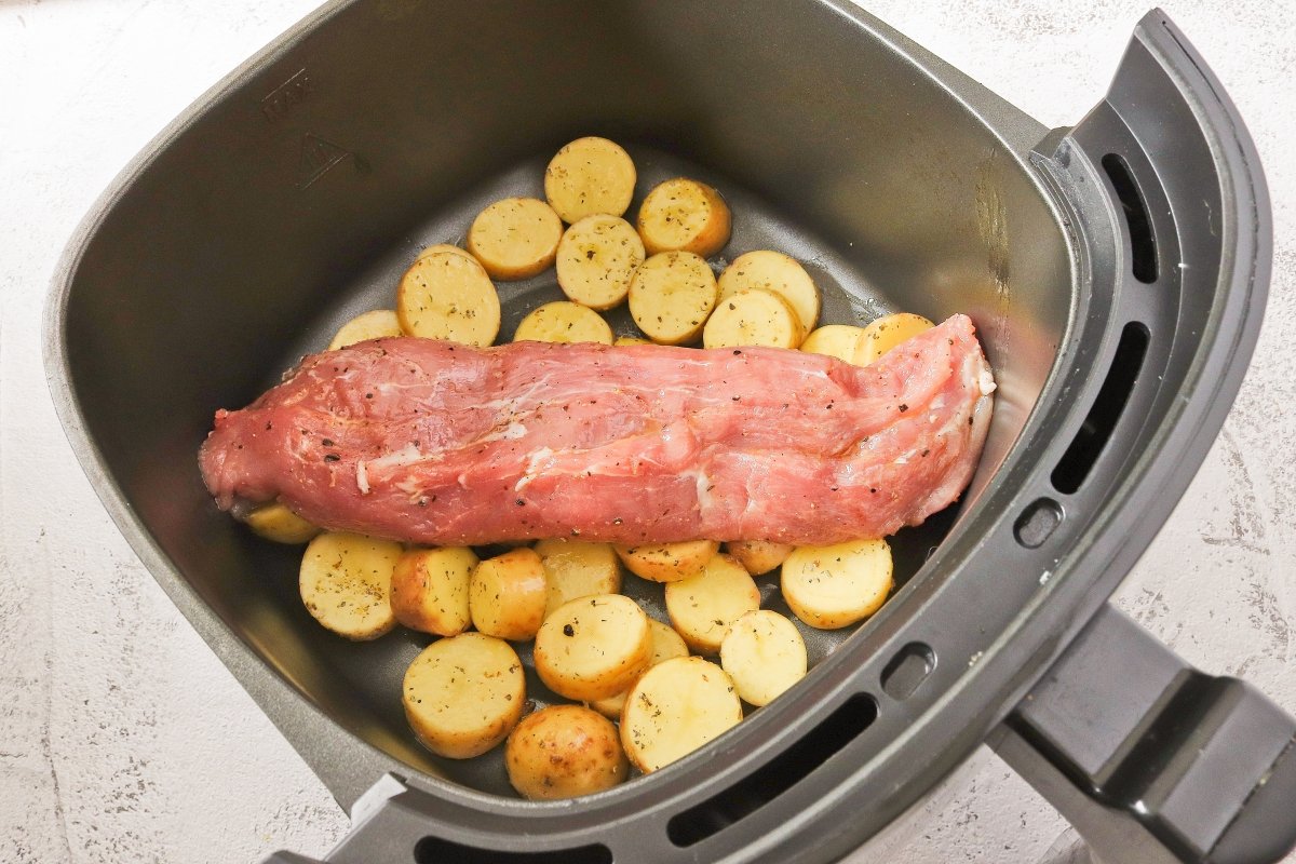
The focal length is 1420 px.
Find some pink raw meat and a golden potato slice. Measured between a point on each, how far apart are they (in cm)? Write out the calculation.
Pink raw meat: at (608, 437), depth ≈ 45.5 cm
Golden potato slice: at (464, 694), depth ≈ 44.7 cm
Difference in the image plane ≈ 9.3 cm
Depth difference = 45.5 − 44.7 = 0.8 cm
Straight-line distance = √(difference in the image plane² + depth difference²) = √(9.3² + 0.8²) = 9.3 cm
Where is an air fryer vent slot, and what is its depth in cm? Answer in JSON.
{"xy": [775, 773], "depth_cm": 36.1}
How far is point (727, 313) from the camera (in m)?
0.503
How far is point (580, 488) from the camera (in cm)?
45.0
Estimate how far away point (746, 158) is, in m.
0.534
